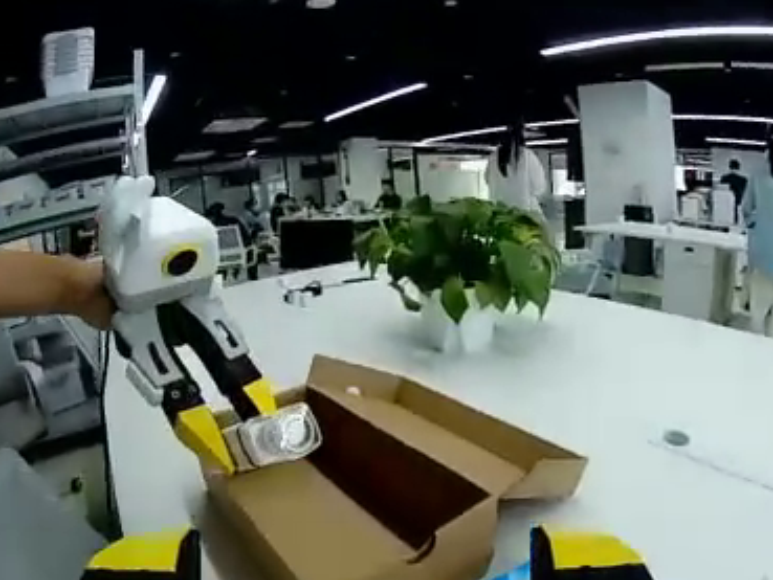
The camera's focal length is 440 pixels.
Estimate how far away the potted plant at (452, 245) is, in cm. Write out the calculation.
Real span ≈ 24.6 cm
Opposite edges: (420, 197), (499, 313)
Span in the image = √((499 - 420)² + (313 - 197)²) = 140 px
Distance from the camera = focal length × real span / span in the image = 440 × 24.6 / 140 = 77.3 cm
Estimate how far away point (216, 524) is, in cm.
41.5
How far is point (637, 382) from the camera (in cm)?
61.2
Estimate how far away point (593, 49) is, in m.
3.395
